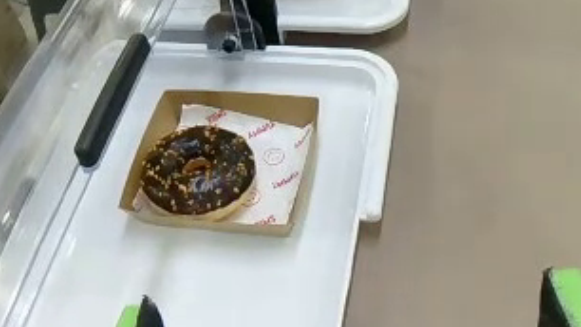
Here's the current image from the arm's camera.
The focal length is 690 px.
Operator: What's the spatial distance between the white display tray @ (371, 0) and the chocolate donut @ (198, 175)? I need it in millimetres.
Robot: 273mm
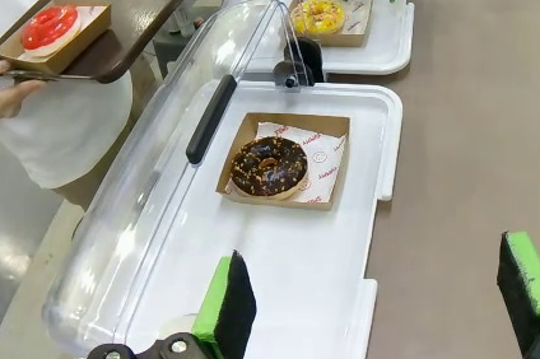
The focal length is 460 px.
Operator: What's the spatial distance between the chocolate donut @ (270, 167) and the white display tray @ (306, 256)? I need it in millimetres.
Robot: 121mm
